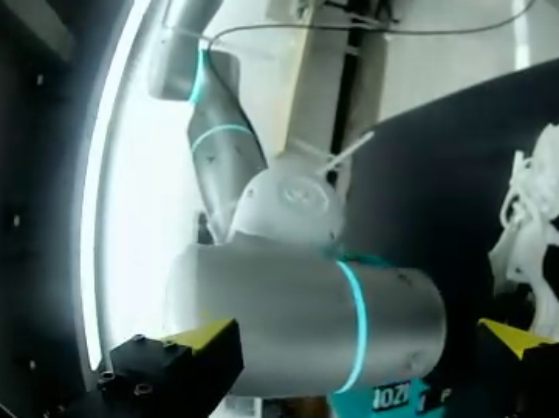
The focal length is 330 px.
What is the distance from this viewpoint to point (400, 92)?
2300 mm

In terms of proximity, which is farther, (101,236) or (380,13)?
(101,236)

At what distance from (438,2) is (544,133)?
7.231ft

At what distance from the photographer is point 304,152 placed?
11.102ft

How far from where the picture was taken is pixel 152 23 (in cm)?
292.8

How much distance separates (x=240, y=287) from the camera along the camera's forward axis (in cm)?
17.5

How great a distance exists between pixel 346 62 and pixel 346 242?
3.04 metres

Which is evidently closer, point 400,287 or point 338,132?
point 400,287

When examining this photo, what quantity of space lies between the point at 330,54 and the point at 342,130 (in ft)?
2.98

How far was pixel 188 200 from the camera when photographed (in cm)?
315.8

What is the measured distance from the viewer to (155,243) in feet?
10.31

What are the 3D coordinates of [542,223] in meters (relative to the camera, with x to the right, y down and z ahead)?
(0.269, 0.017, 0.259)

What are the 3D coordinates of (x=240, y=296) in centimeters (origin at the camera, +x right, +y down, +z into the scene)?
(-2.2, 4.6, 17.2)

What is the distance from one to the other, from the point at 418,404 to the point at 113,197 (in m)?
3.26

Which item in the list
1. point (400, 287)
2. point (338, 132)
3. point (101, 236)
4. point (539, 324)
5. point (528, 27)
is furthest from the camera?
point (338, 132)

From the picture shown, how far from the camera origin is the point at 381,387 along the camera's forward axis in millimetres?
418

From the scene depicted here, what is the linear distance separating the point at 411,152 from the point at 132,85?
3.13 m

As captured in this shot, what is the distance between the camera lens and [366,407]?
567 millimetres

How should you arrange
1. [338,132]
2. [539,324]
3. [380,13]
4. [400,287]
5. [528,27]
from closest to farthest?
1. [400,287]
2. [539,324]
3. [528,27]
4. [380,13]
5. [338,132]

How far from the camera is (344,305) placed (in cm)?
18.4

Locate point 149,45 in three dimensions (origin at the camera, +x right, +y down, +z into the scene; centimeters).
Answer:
(-146.1, -164.8, 295.0)

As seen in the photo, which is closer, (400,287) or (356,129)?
(400,287)

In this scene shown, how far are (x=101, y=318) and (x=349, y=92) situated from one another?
147.95 inches
